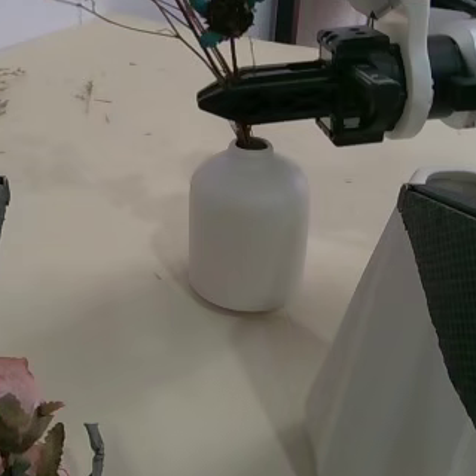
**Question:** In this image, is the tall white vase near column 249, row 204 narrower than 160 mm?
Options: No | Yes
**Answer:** Yes

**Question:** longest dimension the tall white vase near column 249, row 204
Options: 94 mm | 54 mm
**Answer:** 94 mm

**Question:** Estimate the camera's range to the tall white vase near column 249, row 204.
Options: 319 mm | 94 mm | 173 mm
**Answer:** 319 mm

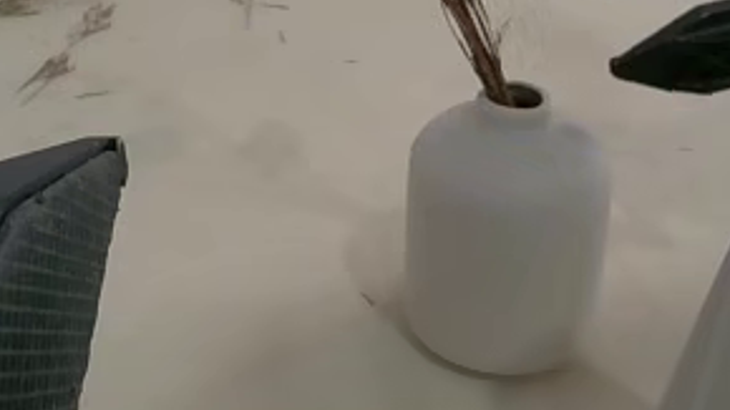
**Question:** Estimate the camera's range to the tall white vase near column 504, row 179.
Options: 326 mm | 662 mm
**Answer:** 326 mm

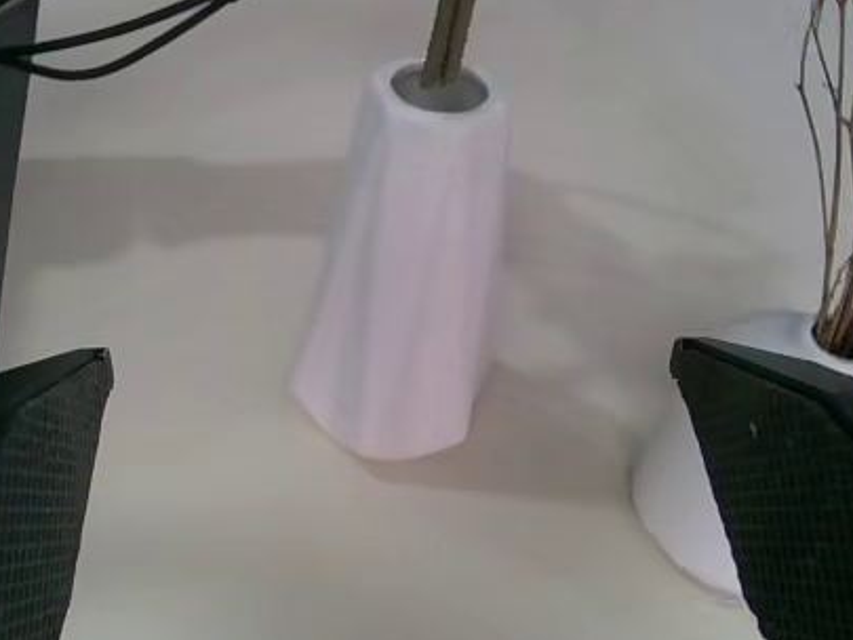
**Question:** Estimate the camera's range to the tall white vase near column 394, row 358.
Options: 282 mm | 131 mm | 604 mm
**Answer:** 282 mm

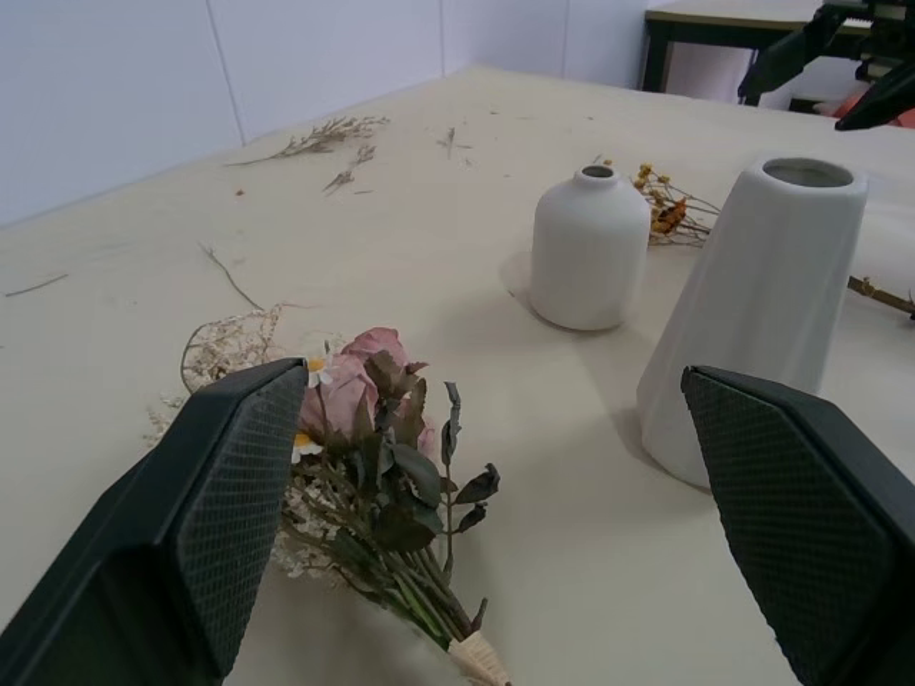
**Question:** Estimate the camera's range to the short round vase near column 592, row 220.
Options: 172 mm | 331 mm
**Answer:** 331 mm

